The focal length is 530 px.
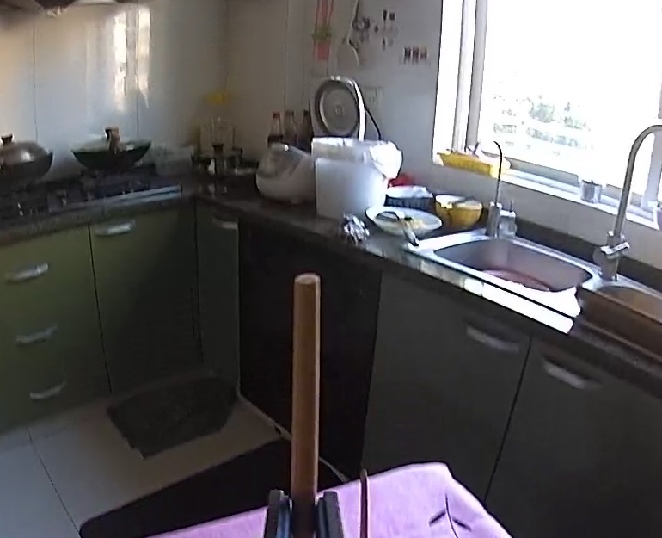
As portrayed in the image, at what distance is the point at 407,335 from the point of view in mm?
1205

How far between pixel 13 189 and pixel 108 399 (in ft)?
2.880

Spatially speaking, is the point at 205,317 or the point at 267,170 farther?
the point at 205,317

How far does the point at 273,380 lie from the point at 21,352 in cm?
86.8

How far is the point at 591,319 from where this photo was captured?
0.925 meters

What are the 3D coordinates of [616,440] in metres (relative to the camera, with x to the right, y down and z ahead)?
(0.528, 0.285, 0.831)

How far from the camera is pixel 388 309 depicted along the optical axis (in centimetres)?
123.8

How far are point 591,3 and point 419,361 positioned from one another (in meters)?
1.206

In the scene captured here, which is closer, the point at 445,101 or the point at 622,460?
the point at 622,460

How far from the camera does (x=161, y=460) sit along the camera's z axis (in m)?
1.621

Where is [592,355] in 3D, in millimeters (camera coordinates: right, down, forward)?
(467, 133, 852)

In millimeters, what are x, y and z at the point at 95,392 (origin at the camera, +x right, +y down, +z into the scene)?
(-869, 427, 1770)

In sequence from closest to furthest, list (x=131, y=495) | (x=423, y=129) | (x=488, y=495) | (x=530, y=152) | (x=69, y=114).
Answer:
(x=488, y=495)
(x=131, y=495)
(x=530, y=152)
(x=423, y=129)
(x=69, y=114)

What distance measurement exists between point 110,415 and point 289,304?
887 mm

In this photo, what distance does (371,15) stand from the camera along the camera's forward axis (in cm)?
179.0

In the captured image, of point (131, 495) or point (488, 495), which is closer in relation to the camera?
point (488, 495)

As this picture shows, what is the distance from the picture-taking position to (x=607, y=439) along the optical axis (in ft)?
2.764

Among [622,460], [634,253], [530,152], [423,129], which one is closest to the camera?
[622,460]

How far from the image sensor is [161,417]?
5.936 ft

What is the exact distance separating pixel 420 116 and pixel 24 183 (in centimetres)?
136.0

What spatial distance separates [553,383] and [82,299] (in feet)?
4.766

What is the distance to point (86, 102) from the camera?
196.1 centimetres

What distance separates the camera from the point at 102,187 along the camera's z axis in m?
1.786
